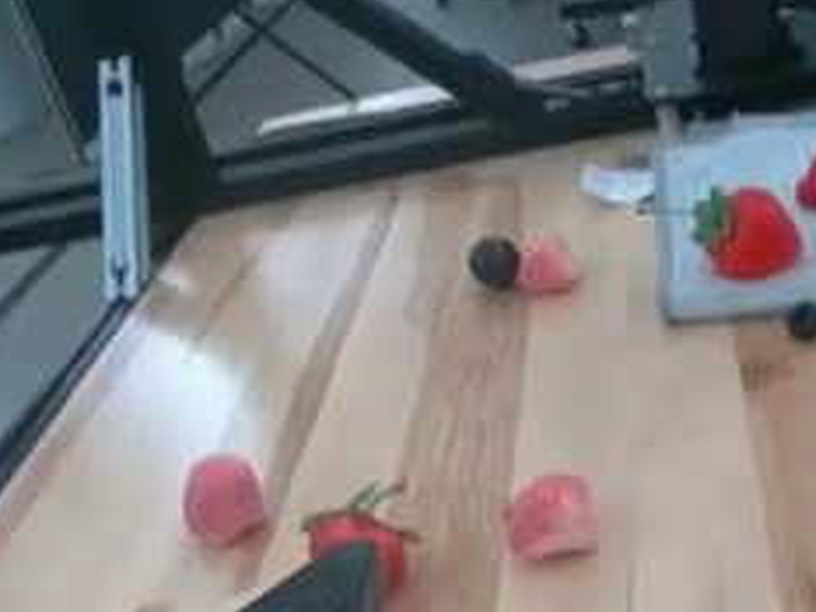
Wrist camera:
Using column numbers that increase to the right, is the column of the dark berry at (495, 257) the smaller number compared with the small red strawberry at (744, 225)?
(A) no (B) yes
(B)
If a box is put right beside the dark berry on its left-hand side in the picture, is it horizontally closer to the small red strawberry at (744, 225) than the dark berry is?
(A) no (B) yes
(A)
